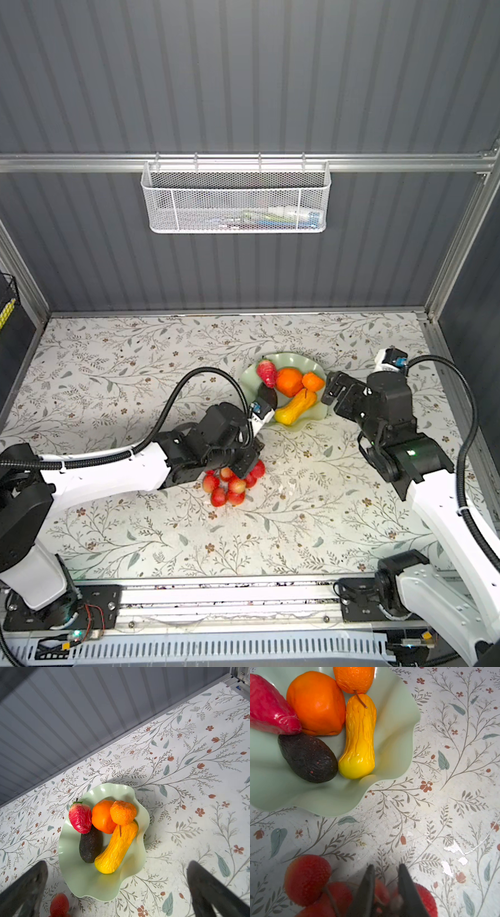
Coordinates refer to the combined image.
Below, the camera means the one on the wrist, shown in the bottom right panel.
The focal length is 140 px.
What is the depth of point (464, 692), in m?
0.270
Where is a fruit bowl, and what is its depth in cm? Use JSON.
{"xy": [315, 805], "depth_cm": 13.4}
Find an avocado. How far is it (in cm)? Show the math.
Position in the image: (308, 757)
Opposite edges: (290, 767), (325, 743)
Size in the image = sqrt((325 - 290)^2 + (767 - 743)^2) = 42 px
True size: about 4.7 cm
Distance from the camera = focal length * true size / size in the image = 140 * 4.7 / 42 = 15.7 cm
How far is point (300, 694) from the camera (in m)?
0.166
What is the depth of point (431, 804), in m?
0.198
